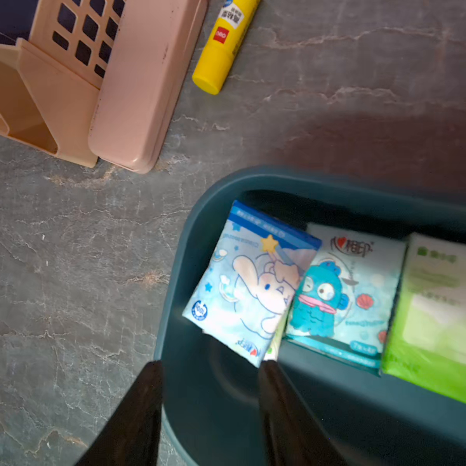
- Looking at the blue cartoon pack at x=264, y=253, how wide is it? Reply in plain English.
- Just about 5cm.
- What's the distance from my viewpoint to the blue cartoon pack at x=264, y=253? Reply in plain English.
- 14cm or so.
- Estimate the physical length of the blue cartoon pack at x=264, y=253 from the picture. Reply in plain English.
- 7cm.
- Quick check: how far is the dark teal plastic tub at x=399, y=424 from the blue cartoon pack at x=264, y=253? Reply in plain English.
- approx 13cm
